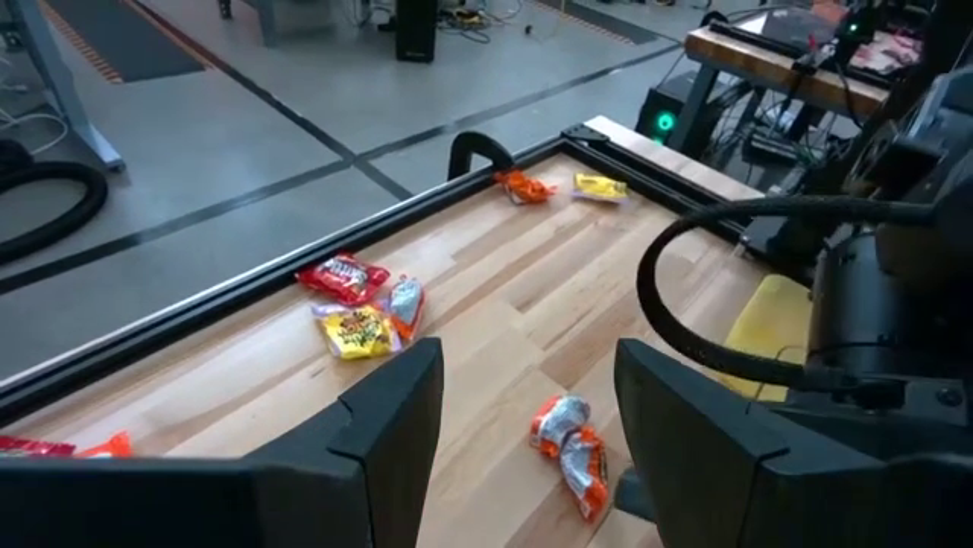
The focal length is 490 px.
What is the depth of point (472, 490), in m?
0.38
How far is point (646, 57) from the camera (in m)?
4.21
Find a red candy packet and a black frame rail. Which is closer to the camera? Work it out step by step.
Red candy packet: at (350, 280), depth ≈ 49.3 cm
Black frame rail: at (55, 379), depth ≈ 37.7 cm
Compare the depths: 37.7 < 49.3
Closer: black frame rail
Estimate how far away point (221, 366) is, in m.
0.42
